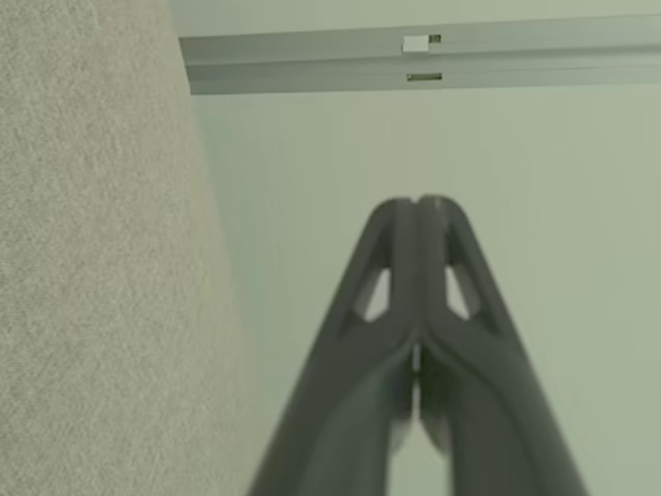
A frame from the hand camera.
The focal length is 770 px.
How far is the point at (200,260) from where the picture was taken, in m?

approximately 0.420m

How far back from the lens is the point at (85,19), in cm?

approximately 29.5cm

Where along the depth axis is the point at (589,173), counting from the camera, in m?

approximately 0.736m

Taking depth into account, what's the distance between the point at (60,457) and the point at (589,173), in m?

approximately 0.596m

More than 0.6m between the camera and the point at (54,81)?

no

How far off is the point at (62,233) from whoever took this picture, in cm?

approximately 27.5cm

